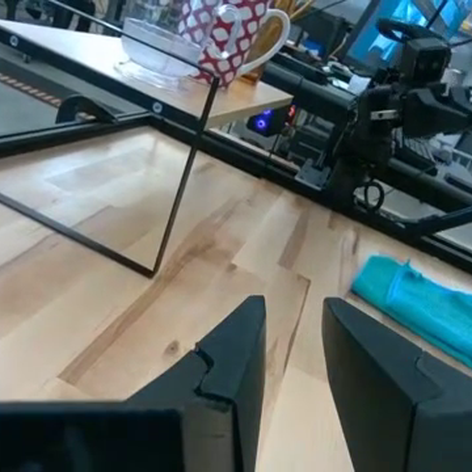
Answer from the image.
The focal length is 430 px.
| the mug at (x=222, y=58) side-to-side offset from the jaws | 5 cm to the left |
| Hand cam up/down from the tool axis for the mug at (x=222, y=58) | up |
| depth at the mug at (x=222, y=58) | 45 cm |
